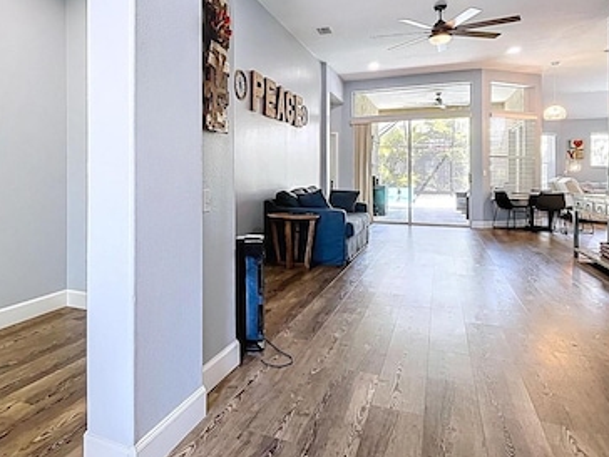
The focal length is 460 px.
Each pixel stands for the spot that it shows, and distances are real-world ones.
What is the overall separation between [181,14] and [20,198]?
2307 millimetres

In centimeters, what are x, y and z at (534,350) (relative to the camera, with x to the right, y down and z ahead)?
(134, 70, 318)

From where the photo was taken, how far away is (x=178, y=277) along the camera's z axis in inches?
73.3

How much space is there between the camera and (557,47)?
8278 mm

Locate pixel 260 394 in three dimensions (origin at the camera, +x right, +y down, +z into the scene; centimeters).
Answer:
(-24, 80, 238)

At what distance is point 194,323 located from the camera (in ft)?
6.69

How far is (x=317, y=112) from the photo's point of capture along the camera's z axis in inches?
323

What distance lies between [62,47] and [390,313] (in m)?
3.41

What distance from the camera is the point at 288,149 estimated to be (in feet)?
21.7

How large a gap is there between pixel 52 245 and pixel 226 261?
76.7 inches

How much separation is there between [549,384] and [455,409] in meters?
0.65

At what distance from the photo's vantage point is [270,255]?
5.72 m

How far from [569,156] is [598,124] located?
1.14 metres

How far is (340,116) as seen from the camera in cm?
1038

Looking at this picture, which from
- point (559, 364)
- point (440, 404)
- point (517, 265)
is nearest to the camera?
point (440, 404)

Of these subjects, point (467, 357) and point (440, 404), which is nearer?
point (440, 404)

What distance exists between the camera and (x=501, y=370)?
2.85 metres

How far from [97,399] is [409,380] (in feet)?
5.32

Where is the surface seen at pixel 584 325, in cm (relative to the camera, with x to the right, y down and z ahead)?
(191, 64, 374)

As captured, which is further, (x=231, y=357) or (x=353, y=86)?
(x=353, y=86)

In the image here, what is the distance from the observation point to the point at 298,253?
5.59 m

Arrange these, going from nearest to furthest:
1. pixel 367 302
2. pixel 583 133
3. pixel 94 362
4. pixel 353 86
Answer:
pixel 94 362 < pixel 367 302 < pixel 353 86 < pixel 583 133

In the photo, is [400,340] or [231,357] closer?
[231,357]
